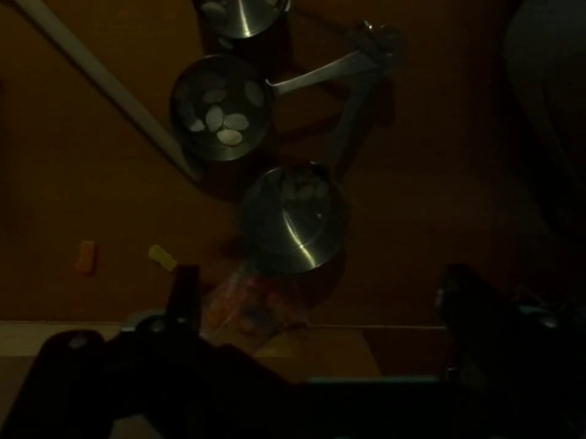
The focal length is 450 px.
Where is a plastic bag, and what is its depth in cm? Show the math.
Location: (253, 306)
Endpoints: (230, 275), (265, 342)
Size in the image = √((265 − 230)² + (342 − 275)²) = 76 px
True size ≈ 6.5 cm
Depth = focal length × true size ÷ size in the image = 450 × 6.5 ÷ 76 = 38.5 cm
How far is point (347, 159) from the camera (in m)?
0.356
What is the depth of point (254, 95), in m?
0.327
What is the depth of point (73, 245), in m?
0.371
